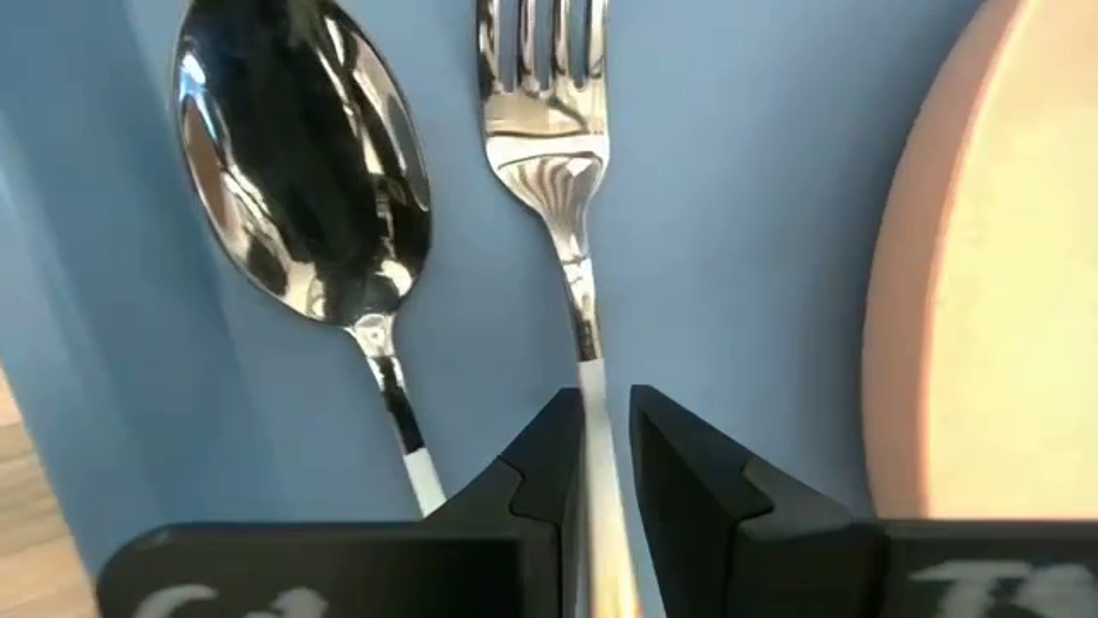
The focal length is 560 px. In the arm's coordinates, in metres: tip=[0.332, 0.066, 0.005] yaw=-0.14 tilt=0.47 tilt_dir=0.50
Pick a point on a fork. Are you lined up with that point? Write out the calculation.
Fork: pixel (546, 121)
Where the gripper would land: (599, 409)
Offset right in the picture ≈ -0.011 m
Offset up in the picture ≈ 0.056 m
Picture right, in the arm's axes = (cos(yaw), sin(yaw)) = (cos(-0.14), sin(-0.14)) = (0.990, -0.140)
Picture up, in the arm's axes = (-sin(yaw), cos(yaw)) = (0.140, 0.990)
Move = offset right × picture right + offset up × picture up = -0.011 × (0.990, -0.140) + 0.056 × (0.140, 0.990) = (-0.003, 0.057) m
Goal = tip + move = (0.332, 0.066) + (-0.003, 0.057) = (0.329, 0.123) m
Distance to move = √((-0.003)² + 0.057²) = 0.057 m
Lined up (within 0.02 m)? 0.057 ≥ 0.02, so no
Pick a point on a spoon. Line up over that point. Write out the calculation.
Spoon: pixel (311, 191)
Where the gripper would land: (599, 409)
Offset right in the picture ≈ -0.052 m
Offset up in the picture ≈ 0.041 m
Picture right, in the arm's axes = (cos(yaw), sin(yaw)) = (cos(-0.14), sin(-0.14)) = (0.990, -0.140)
Picture up, in the arm's axes = (-sin(yaw), cos(yaw)) = (0.140, 0.990)
Move = offset right × picture right + offset up × picture up = -0.052 × (0.990, -0.140) + 0.041 × (0.140, 0.990) = (-0.046, 0.048) m
Goal = tip + move = (0.332, 0.066) + (-0.046, 0.048) = (0.286, 0.114) m
Distance to move = √((-0.046)² + 0.048²) = 0.066 m
Lined up already (within 0.02 m)? 0.066 ≥ 0.02, so no
